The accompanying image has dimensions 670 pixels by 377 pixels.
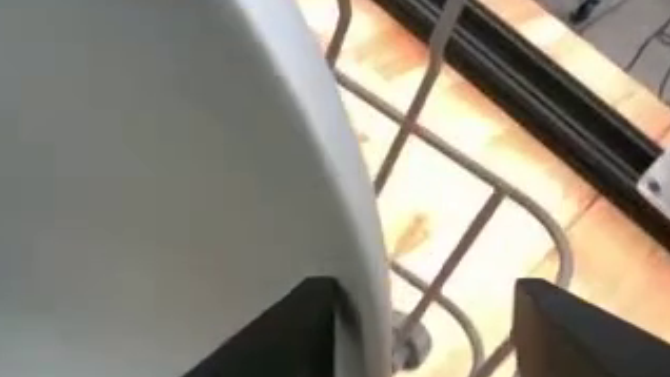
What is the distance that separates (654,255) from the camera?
442 mm

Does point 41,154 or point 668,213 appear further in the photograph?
point 668,213

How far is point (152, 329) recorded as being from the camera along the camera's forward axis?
0.499 feet

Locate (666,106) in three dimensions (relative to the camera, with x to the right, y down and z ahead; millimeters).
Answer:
(290, -72, 584)

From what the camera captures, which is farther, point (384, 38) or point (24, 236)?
point (384, 38)

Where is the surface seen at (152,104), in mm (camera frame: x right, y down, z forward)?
(-30, -14, 114)

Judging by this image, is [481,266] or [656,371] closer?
[656,371]

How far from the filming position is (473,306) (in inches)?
14.00

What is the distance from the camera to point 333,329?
3.75 inches

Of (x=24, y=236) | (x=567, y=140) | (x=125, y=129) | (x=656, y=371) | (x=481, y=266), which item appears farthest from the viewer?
(x=567, y=140)

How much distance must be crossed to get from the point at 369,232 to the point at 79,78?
2.42 inches

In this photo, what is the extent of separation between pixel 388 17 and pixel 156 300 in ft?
1.359

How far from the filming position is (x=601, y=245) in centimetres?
43.0

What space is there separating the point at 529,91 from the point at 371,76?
12.1 cm

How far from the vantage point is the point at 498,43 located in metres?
0.524

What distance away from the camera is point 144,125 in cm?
11.8

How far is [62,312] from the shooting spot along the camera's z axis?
0.530 ft

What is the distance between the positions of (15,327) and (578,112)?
0.434 m

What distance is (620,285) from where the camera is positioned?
0.408m

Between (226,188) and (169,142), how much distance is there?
0.013 m

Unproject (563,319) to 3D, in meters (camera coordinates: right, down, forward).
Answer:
(0.029, 0.017, 0.087)

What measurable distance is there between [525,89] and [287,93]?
0.447m

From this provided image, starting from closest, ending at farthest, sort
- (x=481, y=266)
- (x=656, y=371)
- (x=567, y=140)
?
(x=656, y=371) → (x=481, y=266) → (x=567, y=140)
